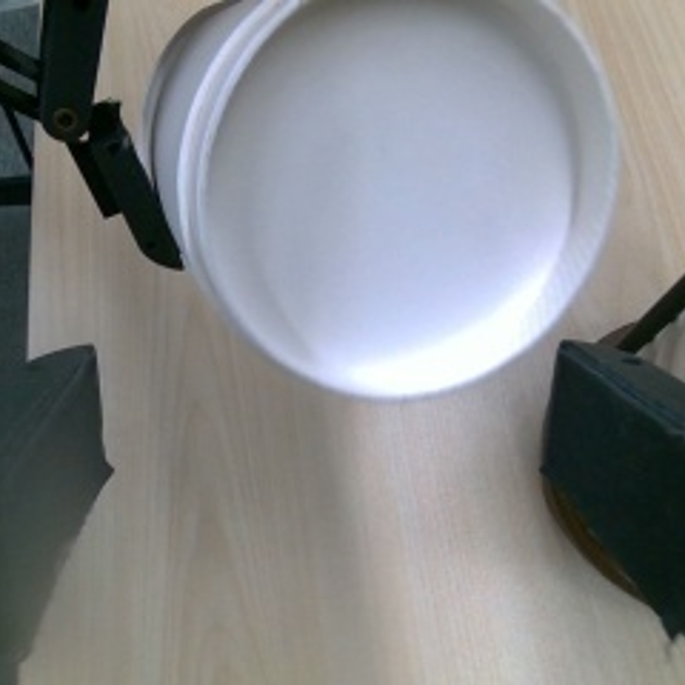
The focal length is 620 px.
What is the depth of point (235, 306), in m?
0.130
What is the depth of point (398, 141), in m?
0.125
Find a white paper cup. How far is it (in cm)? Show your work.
Position in the image: (383, 132)
Edge pixels: (161, 198), (612, 198)
Size in the image = 612 - 161 = 451 px
Physical size ≈ 9.5 cm
Distance from the camera = focal length × physical size / size in the image = 620 × 9.5 / 451 = 13.1 cm
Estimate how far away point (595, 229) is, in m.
0.130
